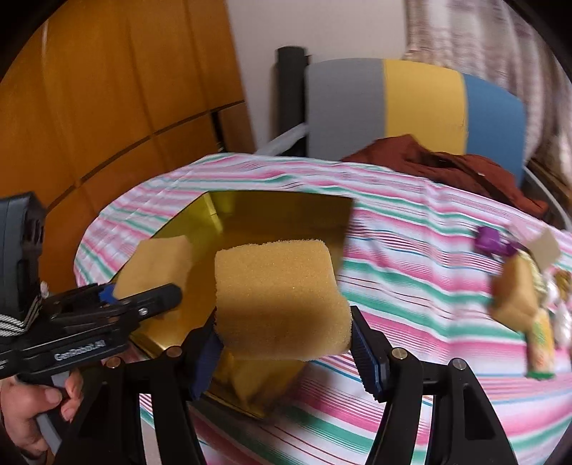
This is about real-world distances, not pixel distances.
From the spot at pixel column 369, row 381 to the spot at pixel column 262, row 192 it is 0.309 meters.
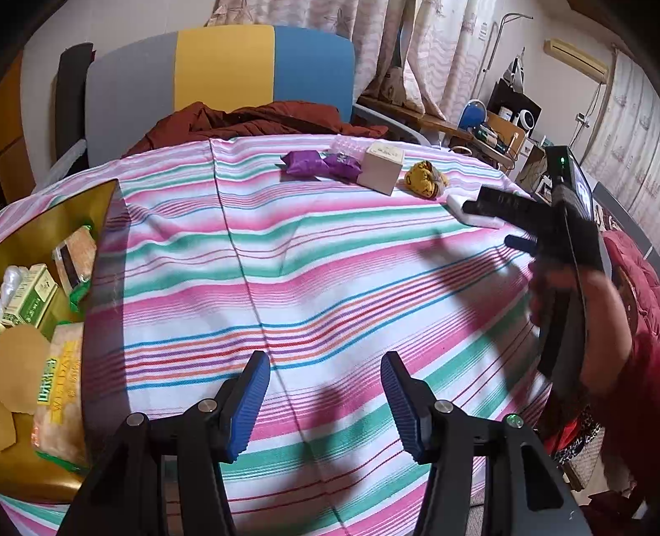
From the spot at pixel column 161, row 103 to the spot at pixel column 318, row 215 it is 0.864 meters.
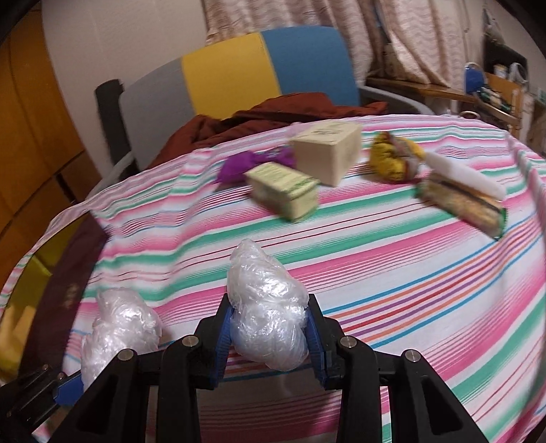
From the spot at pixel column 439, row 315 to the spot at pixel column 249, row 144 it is 0.372 meters.
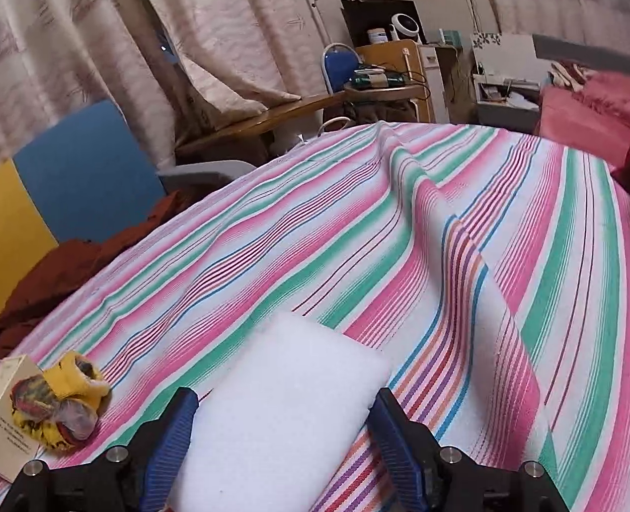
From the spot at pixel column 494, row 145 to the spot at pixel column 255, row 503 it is 0.446 meters.
